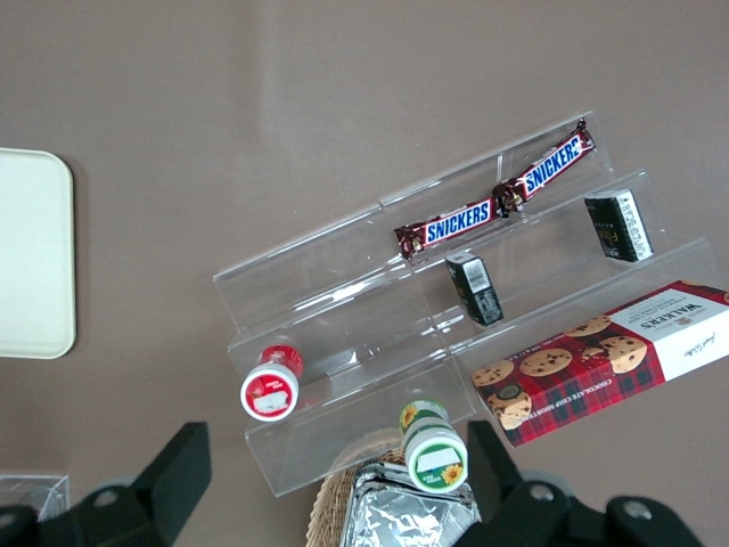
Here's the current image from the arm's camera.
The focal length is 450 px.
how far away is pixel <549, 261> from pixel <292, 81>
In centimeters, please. Approx. 40.3 centimeters
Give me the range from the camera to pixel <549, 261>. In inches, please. Approx. 23.7 inches
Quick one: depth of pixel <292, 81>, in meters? Approx. 0.556 meters
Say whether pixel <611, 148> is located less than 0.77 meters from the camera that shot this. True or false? True
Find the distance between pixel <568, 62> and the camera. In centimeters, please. Approx. 57.1 centimeters
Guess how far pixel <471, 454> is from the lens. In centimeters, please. Approx. 12.9 centimeters
